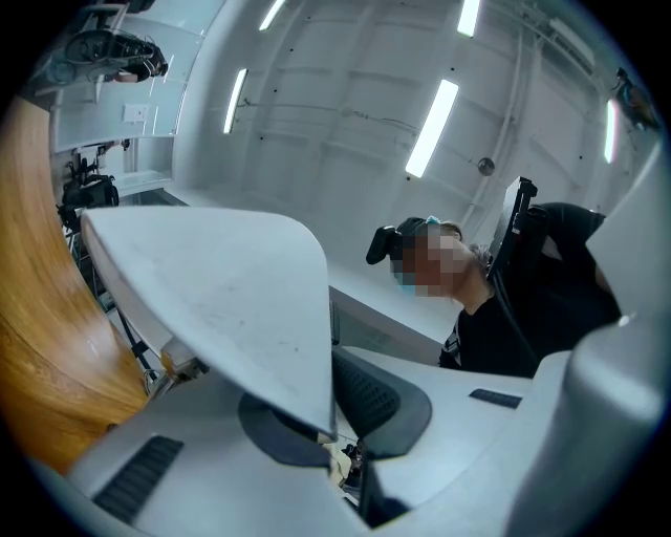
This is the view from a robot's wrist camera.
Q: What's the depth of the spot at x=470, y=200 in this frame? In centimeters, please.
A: Around 166.2 centimeters.
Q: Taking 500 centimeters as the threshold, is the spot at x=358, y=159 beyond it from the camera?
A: No
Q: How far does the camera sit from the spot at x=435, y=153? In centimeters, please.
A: 160.1 centimeters from the camera.
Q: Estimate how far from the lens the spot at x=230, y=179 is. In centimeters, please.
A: Roughly 276.7 centimeters.
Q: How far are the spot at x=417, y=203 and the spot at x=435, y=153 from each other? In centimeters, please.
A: They're about 73.9 centimeters apart.
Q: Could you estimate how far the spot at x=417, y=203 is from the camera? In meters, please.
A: About 2.042 meters.
